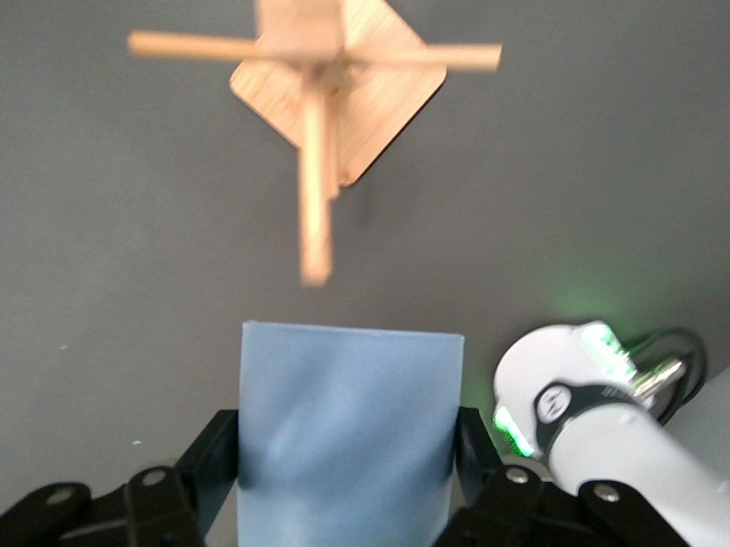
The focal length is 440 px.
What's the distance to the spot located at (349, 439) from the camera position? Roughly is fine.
116 millimeters from the camera.

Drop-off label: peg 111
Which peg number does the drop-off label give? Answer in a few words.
Peg 111

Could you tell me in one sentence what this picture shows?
A black gripper has a light blue item between its fingers above a grey surface, with a wooden stand with pegs ahead and a white robot arm with green lights off to the right.

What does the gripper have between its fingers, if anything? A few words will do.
A light blue cloth-like item

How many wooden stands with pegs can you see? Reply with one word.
One

